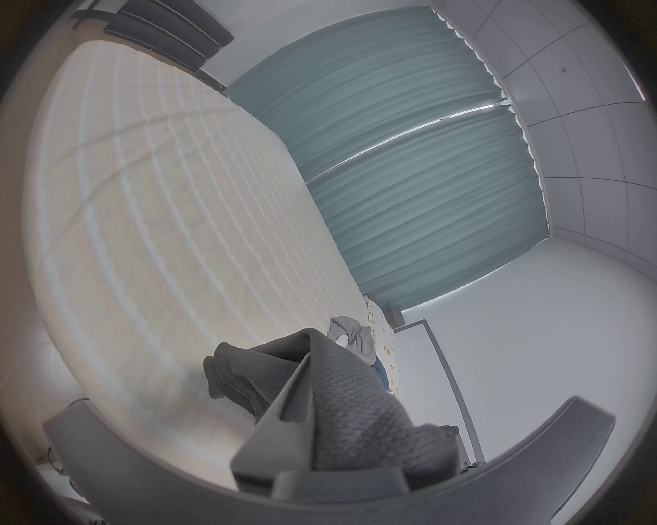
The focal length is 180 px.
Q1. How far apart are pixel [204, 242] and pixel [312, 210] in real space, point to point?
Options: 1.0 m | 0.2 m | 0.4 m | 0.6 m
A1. 1.0 m

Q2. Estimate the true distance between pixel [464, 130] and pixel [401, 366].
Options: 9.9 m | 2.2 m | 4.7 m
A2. 2.2 m

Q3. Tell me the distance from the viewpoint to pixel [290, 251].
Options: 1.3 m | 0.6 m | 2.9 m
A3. 0.6 m

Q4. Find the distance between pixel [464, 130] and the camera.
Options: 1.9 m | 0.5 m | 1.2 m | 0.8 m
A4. 1.2 m

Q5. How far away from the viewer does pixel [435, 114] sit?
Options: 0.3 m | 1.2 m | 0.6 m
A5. 1.2 m

